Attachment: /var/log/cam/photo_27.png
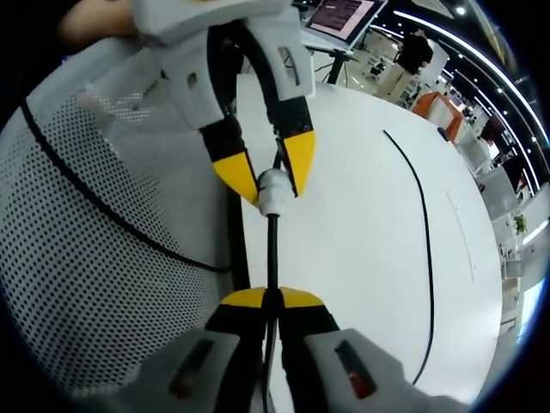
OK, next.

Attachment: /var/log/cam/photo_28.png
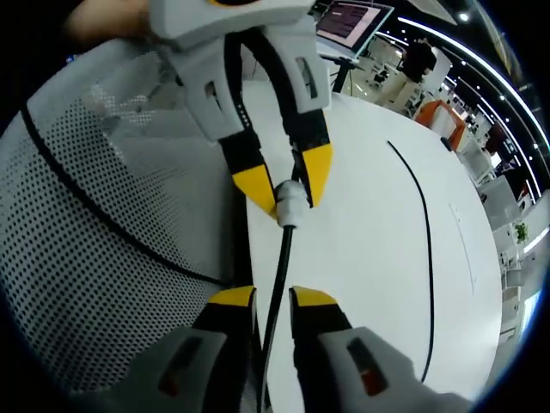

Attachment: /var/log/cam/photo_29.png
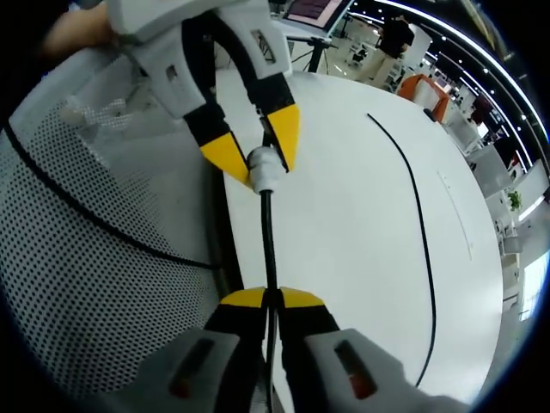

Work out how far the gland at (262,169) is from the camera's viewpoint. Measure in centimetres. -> 10.5 cm
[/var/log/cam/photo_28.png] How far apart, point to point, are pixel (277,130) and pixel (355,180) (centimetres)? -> 17.4 cm
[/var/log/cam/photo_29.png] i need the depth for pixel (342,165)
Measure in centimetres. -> 28.0 cm
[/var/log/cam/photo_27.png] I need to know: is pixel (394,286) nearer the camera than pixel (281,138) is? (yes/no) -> No
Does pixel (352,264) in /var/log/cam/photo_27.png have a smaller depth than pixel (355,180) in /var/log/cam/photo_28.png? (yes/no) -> Yes
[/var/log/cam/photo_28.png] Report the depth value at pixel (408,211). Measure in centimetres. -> 29.1 cm
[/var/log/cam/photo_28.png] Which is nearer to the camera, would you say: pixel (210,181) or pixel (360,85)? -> Pixel (210,181)
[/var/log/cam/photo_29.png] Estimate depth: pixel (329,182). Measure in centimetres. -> 25.8 cm
